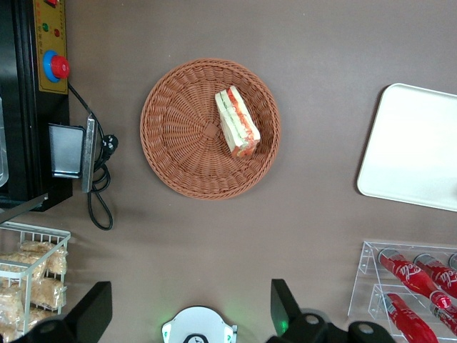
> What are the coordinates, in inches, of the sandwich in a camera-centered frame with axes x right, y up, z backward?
(0.5, 4.0, -21.0)
